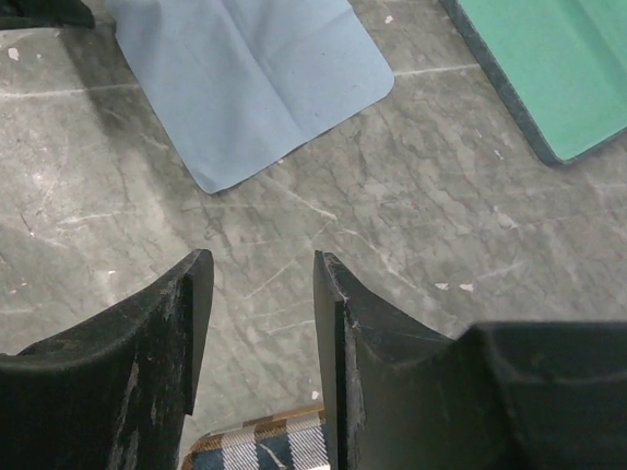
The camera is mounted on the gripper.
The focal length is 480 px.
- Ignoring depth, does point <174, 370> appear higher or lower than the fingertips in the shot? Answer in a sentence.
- Point <174, 370> is lower in the shot.
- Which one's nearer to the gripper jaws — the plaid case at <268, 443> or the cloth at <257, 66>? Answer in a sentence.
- Out of the plaid case at <268, 443> and the cloth at <257, 66>, the TCP is closer to the plaid case.
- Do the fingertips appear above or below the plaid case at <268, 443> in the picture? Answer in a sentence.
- In the picture, the fingertips are above the plaid case at <268, 443>.
